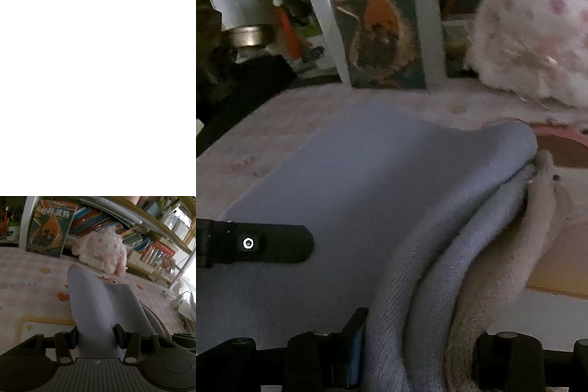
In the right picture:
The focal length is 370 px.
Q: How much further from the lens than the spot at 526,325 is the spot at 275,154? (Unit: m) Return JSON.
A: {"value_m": 0.295}
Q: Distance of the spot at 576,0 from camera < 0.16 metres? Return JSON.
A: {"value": false}
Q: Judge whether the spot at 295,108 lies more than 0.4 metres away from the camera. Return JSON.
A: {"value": true}
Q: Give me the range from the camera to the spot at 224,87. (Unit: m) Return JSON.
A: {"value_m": 0.666}
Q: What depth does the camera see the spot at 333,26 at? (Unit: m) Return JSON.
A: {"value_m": 0.576}
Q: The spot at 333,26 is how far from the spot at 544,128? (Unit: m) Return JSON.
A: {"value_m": 0.395}
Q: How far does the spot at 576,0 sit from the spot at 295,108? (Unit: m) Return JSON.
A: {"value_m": 0.472}
